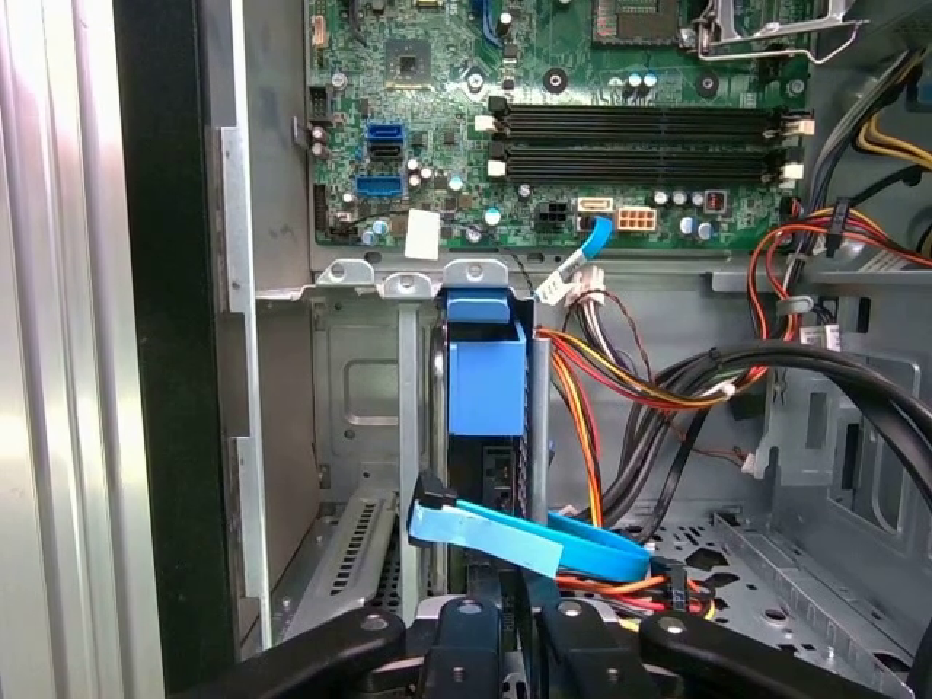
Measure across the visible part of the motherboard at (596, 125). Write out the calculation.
Actual size ≈ 24.7 cm
Endpoints: (307, 125), (813, 125)
Apparent size = 813 - 307 = 506 px
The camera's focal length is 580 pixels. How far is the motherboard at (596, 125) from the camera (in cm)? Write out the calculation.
Distance from the camera = focal length × actual size / apparent size = 580 × 24.7 / 506 = 28.3 cm
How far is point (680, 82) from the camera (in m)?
0.289
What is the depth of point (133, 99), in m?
0.132
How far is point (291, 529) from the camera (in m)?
0.258
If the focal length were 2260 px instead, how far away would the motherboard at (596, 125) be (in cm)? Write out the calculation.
Distance from the camera = focal length × actual size / apparent size = 2260 × 24.7 / 506 = 110.3 cm
